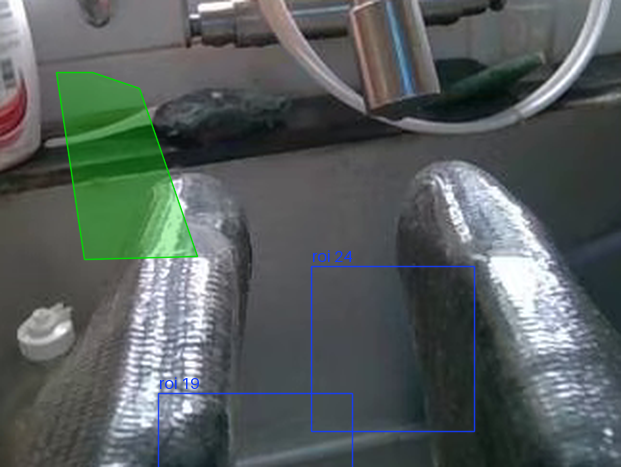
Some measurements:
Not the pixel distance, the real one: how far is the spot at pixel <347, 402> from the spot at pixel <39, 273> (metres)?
0.207
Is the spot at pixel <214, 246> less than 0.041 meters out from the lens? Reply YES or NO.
NO
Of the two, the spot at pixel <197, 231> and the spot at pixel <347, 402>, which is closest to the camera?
spot at pixel <197, 231>
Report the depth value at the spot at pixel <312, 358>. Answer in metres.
0.472
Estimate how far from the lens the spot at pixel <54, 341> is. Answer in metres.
0.375
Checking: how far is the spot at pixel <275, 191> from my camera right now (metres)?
0.426
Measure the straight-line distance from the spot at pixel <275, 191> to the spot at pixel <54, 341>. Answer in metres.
0.143
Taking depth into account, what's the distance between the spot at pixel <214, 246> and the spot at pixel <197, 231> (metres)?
0.003
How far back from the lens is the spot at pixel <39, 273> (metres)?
0.412
